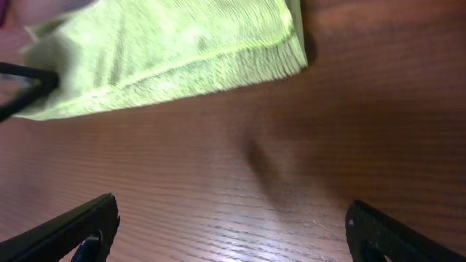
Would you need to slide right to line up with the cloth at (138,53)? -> nope
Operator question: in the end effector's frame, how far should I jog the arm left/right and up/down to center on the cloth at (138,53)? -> left by 7.2 centimeters, then up by 4.9 centimeters
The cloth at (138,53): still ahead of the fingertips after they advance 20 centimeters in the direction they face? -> nope
